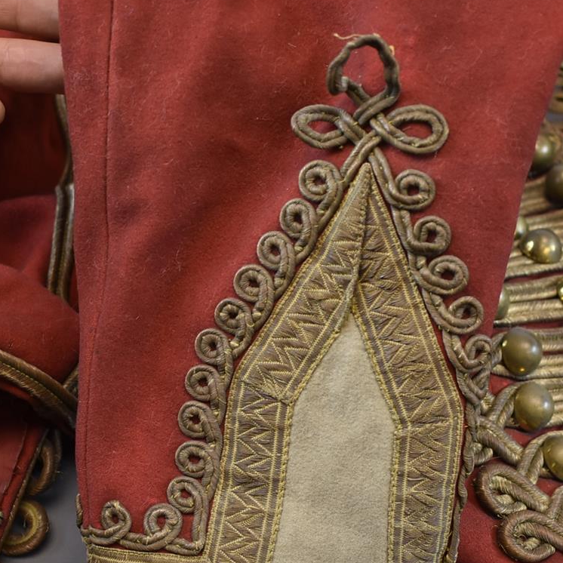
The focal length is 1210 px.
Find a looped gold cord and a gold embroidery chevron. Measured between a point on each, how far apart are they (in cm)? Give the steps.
Looped gold cord: at (284, 267), depth ~ 39.1 cm
Gold embroidery chevron: at (264, 434), depth ~ 39.0 cm
Gap across the image ~ 5.4 cm
Depth gap = 39.1 - 39.0 = 0.1 cm
Straight-line distance = sqrt(gap across the image**2 + depth gap**2) = sqrt(5.4**2 + 0.1**2) = 5.4 cm
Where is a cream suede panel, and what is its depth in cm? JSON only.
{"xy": [309, 550], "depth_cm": 38.6}
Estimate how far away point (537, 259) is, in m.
0.487
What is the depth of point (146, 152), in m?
0.399
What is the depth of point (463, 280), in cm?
39.7
